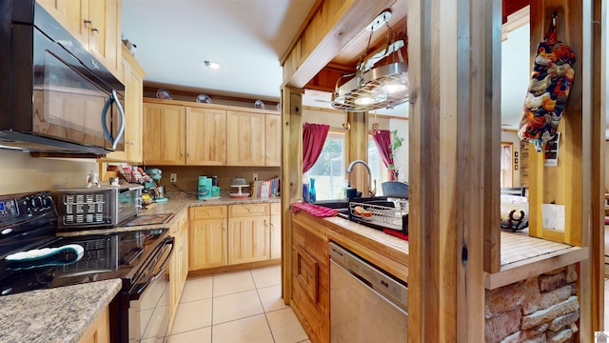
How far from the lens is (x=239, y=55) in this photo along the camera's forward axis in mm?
2260

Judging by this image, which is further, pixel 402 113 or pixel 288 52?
pixel 402 113

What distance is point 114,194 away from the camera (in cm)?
159

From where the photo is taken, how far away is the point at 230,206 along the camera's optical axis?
9.69 feet

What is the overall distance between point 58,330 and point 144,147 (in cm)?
275

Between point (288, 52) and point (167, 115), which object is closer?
point (288, 52)

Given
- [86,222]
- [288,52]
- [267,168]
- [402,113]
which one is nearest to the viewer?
[86,222]

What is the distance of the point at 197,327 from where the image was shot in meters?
1.93

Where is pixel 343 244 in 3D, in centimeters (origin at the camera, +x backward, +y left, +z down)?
(-131, -22, 41)

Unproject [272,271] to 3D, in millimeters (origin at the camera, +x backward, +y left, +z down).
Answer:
(-3059, 424, 1322)

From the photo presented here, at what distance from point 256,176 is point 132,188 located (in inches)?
75.9

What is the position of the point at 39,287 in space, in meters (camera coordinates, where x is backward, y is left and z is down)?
(-0.80, 0.92, 0.40)

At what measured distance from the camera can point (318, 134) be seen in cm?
395

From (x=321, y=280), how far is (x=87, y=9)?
202cm

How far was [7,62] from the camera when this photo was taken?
69 cm

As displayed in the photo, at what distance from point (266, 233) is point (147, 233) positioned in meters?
1.76

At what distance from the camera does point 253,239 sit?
3061 mm

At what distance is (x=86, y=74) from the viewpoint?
100 cm

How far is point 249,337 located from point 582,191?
2.16 m

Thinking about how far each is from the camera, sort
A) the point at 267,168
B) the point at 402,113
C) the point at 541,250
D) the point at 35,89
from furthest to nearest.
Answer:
the point at 402,113, the point at 267,168, the point at 541,250, the point at 35,89

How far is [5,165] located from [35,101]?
34.1 inches

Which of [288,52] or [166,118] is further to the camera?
[166,118]

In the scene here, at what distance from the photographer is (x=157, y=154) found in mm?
2945
